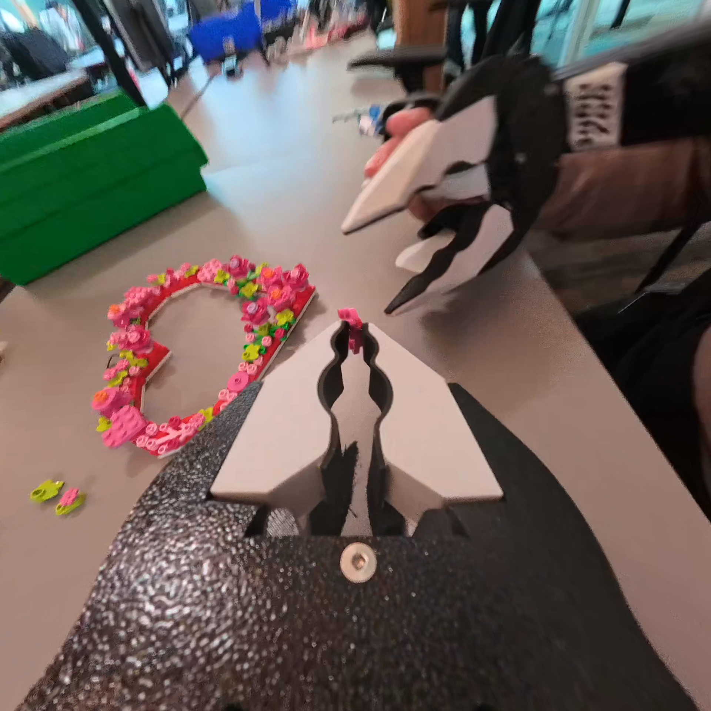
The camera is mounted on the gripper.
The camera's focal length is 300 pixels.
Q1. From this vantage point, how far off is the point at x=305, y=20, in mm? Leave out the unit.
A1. 1195

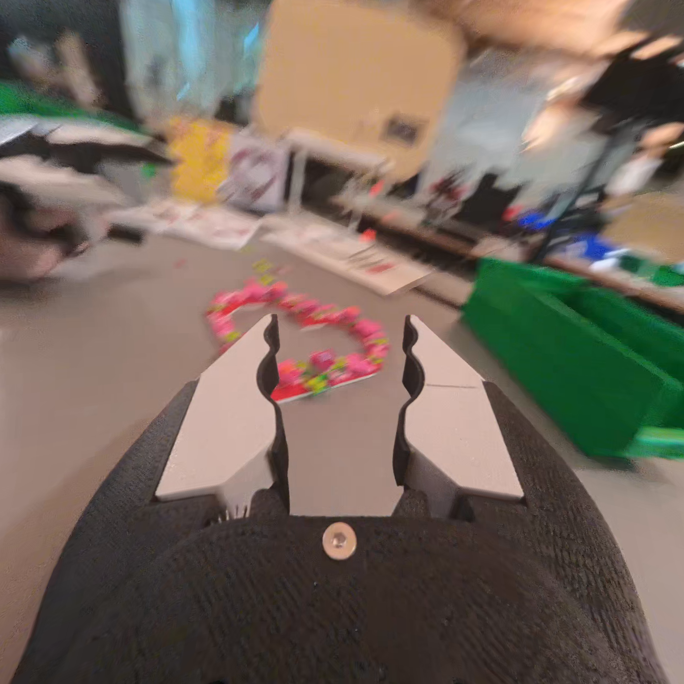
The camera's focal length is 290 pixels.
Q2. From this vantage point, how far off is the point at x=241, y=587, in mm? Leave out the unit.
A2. 45

